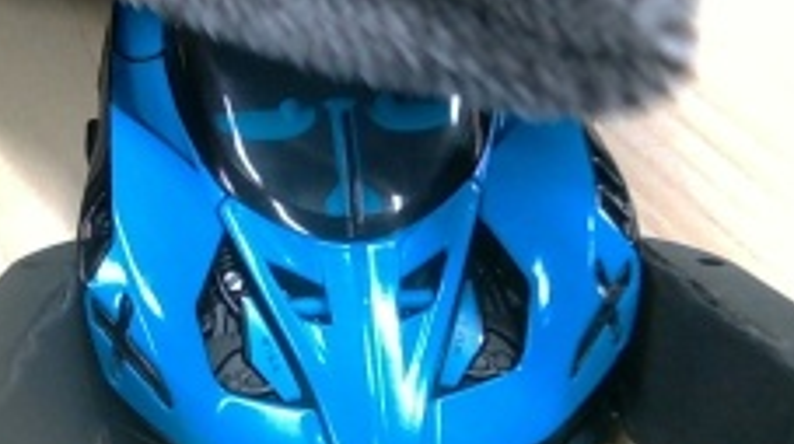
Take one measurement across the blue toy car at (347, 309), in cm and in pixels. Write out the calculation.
Physical span: about 5.5 cm
Edge pixels: (82, 240), (603, 377)
Span in the image = sqrt((603 - 82)^2 + (377 - 240)^2) = 539 px
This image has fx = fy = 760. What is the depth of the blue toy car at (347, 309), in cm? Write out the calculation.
Distance from the camera = focal length * physical span / span in the image = 760 * 5.5 / 539 = 7.8 cm
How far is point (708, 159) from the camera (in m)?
0.124
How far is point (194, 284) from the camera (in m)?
0.076
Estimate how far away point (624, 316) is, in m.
0.079
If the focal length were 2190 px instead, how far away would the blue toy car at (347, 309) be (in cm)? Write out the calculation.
Distance from the camera = focal length * physical span / span in the image = 2190 * 5.5 / 539 = 22.3 cm
